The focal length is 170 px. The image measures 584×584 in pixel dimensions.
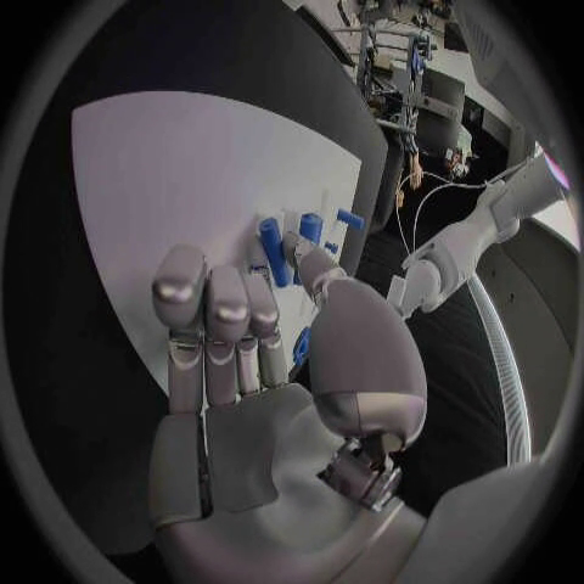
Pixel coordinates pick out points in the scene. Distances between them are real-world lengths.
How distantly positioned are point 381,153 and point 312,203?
0.429 metres

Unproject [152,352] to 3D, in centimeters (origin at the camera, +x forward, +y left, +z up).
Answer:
(8.8, 9.3, -3.4)

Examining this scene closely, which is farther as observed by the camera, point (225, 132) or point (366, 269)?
point (366, 269)

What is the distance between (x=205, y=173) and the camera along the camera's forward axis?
3.07 inches

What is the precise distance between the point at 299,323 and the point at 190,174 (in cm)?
25.6

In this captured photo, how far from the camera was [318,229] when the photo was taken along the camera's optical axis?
0.481 ft

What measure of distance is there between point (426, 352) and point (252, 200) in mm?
1418

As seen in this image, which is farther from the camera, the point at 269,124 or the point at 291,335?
the point at 291,335

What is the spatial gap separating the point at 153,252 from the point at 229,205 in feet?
0.175

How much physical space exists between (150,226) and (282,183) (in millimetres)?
105

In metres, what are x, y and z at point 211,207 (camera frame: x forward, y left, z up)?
(0.090, 0.047, 0.042)

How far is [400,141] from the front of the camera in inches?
33.58

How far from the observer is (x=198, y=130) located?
0.210 ft

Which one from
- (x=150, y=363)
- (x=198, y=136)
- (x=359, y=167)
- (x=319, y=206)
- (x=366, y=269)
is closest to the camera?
(x=198, y=136)

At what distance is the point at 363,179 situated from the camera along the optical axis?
1.049 feet

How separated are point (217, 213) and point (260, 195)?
3.8cm

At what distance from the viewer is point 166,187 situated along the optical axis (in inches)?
2.52

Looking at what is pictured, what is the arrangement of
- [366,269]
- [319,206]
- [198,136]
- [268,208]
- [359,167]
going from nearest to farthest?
1. [198,136]
2. [268,208]
3. [319,206]
4. [359,167]
5. [366,269]

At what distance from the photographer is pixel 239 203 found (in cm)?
10.5

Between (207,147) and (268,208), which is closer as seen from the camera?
(207,147)

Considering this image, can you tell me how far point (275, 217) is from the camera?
0.139 meters

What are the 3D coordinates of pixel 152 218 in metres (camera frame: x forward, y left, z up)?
(0.064, 0.069, 0.030)

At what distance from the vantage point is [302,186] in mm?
151
